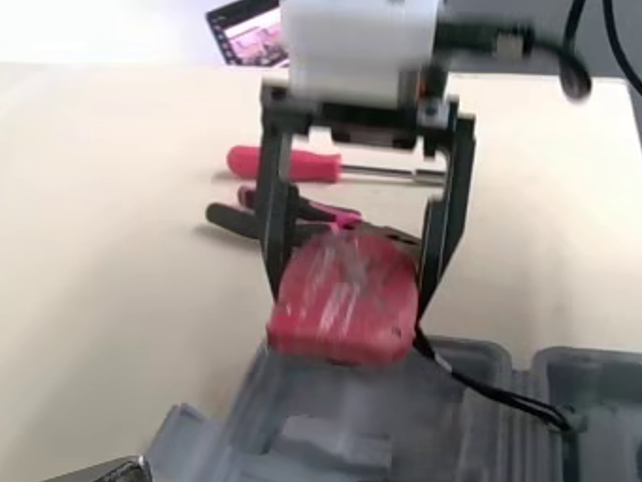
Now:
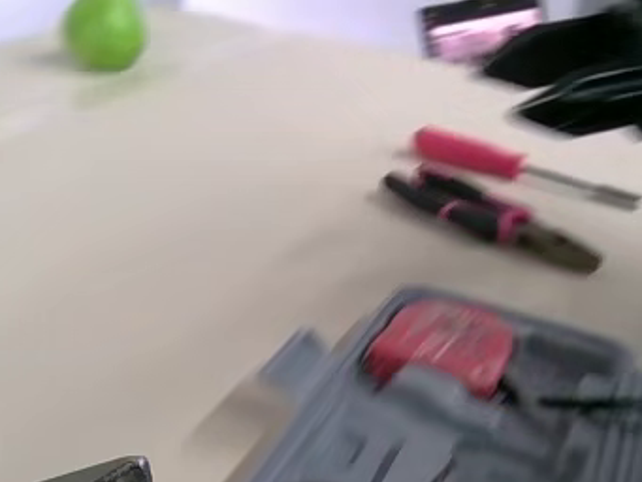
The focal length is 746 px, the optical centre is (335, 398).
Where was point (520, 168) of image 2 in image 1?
[338, 169]
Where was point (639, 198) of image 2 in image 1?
hidden
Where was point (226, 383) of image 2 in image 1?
hidden
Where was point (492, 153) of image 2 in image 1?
[308, 159]
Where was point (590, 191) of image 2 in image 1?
[409, 177]
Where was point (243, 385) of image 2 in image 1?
hidden
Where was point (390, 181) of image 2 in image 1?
[213, 212]
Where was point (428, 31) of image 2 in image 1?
[221, 34]
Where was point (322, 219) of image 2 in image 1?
[160, 267]
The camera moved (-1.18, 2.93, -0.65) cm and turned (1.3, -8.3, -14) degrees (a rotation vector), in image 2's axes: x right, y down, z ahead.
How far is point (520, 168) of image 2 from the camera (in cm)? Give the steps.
In image 1: (338, 169)
Lens distortion: small
Without the rotation = (338, 169) rotated by (-1.3, 8.3, 14) degrees = (500, 204)
Parallax in y = 204 - 168 = 36 px
Pixels from centre = 204 - 398 = -194 px
Depth = (focal length * move down - pixels from centre * move ahead) / parallax = (746 * 2.93 - (-194) * (-0.65)) / 36 = (2185.78 - 126.1) / 36 = 2059.68 / 36 = 57.2 cm
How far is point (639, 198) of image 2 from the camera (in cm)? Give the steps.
In image 1: hidden, so can't triangulate
Depth by eye ~ 52.8 cm
